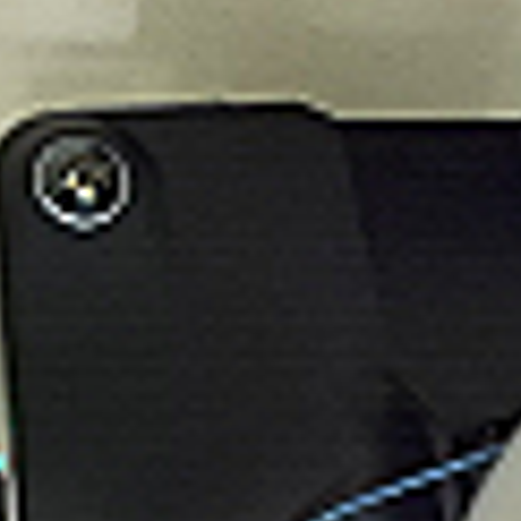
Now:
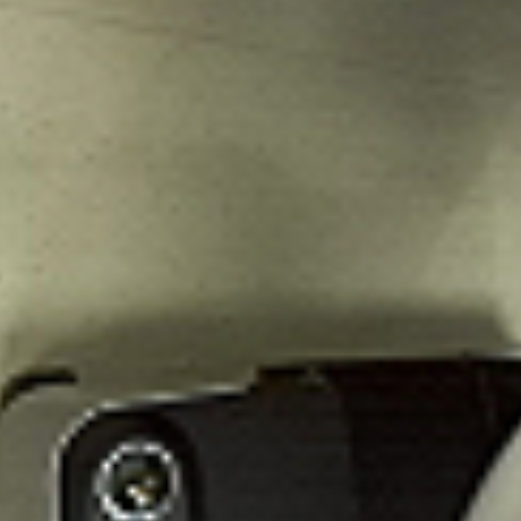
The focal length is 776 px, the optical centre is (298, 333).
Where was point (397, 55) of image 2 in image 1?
out of view
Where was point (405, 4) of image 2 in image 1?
out of view
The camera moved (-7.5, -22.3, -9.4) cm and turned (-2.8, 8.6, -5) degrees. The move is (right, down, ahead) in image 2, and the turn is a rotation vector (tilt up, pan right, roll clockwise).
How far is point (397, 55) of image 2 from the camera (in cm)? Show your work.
Same point in image 1: out of view, so can't triangulate
Estimated depth: about 101.5 cm
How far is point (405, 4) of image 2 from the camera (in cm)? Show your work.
Same point in image 1: out of view, so can't triangulate
Estimated depth: about 102.8 cm
